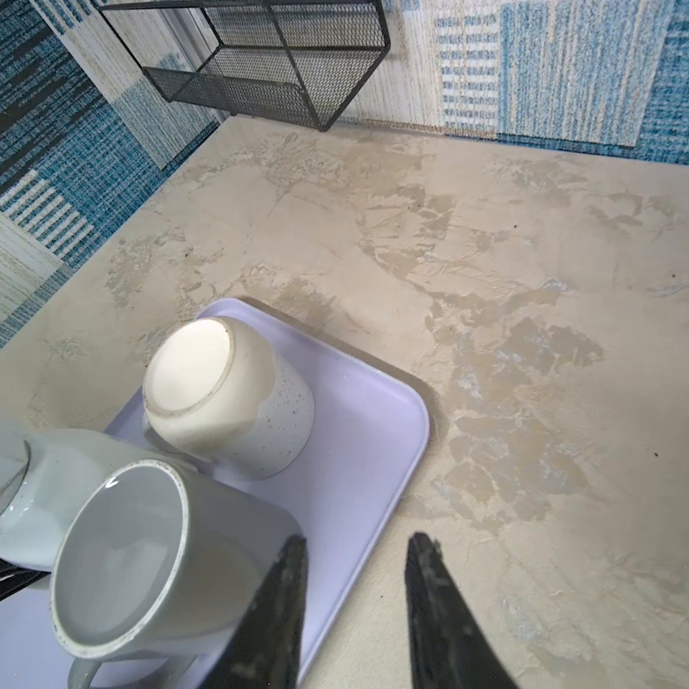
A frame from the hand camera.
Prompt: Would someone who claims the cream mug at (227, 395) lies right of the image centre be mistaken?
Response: Yes.

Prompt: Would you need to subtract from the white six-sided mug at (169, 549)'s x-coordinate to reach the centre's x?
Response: No.

